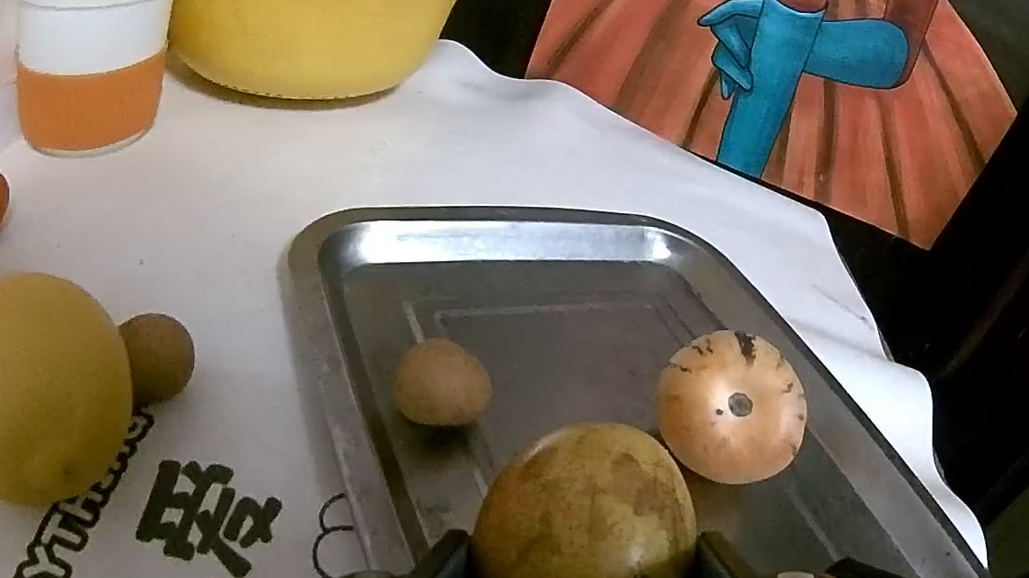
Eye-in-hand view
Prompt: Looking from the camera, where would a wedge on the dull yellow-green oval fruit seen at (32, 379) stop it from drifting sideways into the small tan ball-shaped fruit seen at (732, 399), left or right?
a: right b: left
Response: a

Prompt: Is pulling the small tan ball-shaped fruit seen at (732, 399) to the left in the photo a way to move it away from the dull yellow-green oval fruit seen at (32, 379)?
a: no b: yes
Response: a

